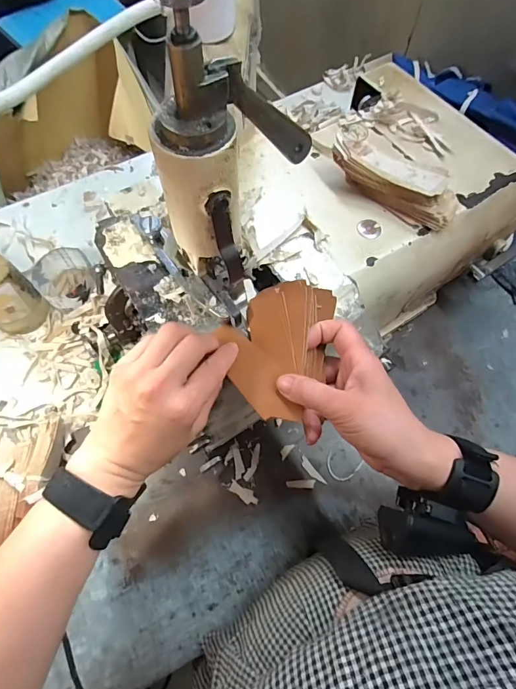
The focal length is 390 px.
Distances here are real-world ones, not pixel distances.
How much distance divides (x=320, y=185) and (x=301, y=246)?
0.275ft

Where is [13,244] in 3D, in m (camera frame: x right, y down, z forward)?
(-0.337, -0.138, 0.538)

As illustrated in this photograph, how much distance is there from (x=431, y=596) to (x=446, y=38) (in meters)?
0.79

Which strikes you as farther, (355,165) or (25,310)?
(25,310)

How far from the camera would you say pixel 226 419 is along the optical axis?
1.406 ft

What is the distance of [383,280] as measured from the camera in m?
0.39

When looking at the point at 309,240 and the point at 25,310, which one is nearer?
the point at 309,240

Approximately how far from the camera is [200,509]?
1.370ft

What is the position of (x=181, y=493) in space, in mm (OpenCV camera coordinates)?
(-83, 161, 422)

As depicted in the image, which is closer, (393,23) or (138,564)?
(138,564)

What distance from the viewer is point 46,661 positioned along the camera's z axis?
0.774ft

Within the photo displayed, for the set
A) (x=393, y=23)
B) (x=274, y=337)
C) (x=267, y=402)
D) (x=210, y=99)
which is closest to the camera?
(x=210, y=99)

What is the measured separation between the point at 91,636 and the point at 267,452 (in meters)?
0.24

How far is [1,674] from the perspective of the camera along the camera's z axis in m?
0.21

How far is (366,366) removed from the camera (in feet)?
0.97

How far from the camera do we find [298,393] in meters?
0.28

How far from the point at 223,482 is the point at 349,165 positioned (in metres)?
0.36

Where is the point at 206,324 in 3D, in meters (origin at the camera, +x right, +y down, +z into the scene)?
(-0.046, -0.018, 0.349)

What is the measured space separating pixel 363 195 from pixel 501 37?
396 mm

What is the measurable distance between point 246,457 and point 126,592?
0.17 metres

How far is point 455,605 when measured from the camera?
0.20 metres

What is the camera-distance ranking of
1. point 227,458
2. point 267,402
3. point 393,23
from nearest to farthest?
point 267,402 < point 227,458 < point 393,23

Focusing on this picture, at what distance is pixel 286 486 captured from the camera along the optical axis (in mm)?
430
